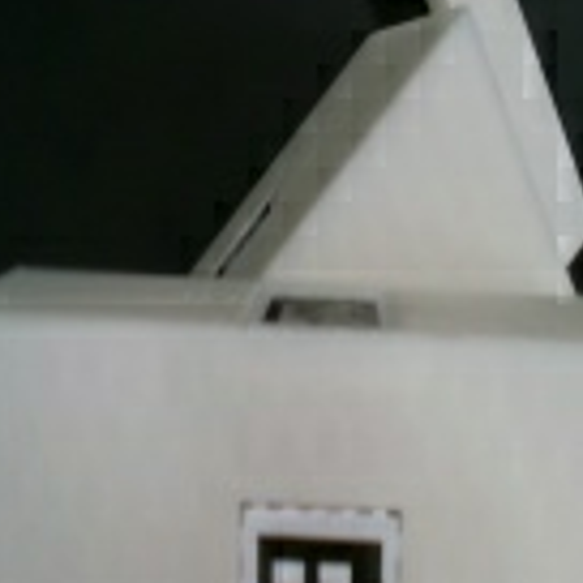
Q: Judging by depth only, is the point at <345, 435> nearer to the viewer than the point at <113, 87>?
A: yes
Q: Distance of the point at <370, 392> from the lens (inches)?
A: approximately 4.2 in
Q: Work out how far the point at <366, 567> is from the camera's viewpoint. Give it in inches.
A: approximately 4.2 in
